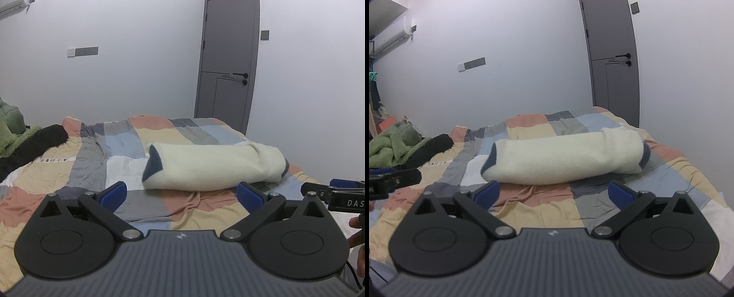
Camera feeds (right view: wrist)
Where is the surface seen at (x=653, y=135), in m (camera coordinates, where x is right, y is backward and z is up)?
(0.796, -1.195, 0.045)

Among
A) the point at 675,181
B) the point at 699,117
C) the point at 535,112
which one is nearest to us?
the point at 675,181

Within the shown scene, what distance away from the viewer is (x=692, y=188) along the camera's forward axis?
322mm

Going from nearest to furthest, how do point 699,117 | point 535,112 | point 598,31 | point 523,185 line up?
point 523,185
point 699,117
point 598,31
point 535,112

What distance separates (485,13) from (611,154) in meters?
2.184

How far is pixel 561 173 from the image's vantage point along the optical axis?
451 millimetres

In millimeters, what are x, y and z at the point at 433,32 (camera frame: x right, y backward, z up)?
(-1561, -1410, 1398)

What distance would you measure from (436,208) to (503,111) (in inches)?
82.18

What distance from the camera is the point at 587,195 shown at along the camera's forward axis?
419 mm

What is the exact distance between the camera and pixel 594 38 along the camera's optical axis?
1.723m

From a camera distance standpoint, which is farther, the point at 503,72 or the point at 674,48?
the point at 503,72

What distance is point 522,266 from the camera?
39 mm

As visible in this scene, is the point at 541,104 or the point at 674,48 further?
the point at 541,104

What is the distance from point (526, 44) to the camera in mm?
1798

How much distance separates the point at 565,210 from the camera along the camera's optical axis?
378 millimetres

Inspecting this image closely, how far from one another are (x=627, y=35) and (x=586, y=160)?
1310 millimetres

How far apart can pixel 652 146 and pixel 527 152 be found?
447 mm

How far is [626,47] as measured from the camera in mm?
1227

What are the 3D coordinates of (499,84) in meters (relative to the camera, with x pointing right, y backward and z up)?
(-0.669, -1.899, 0.693)

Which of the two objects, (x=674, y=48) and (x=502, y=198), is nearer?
(x=502, y=198)

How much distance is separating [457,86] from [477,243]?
2209 mm

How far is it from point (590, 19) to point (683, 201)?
2.212m

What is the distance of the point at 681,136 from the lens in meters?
0.883
